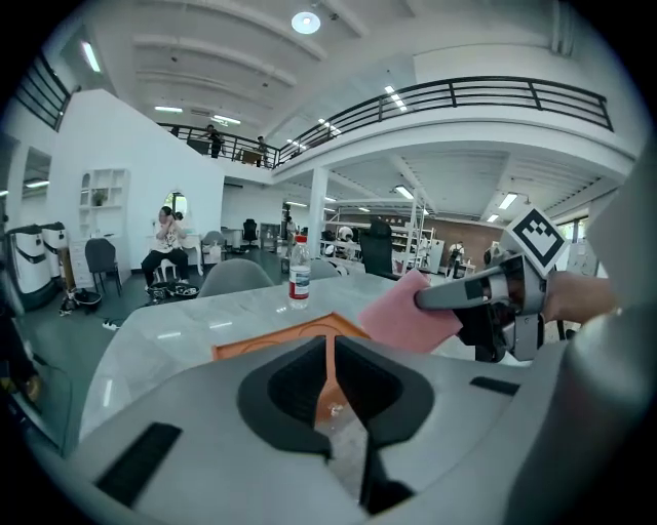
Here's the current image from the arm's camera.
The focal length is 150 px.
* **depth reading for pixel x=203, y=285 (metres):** 0.591
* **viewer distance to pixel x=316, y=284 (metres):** 0.709
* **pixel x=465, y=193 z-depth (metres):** 3.187
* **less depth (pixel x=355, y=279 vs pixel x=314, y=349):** pixel x=314, y=349
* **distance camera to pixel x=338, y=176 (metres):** 3.834
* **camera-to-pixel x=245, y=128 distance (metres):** 3.829
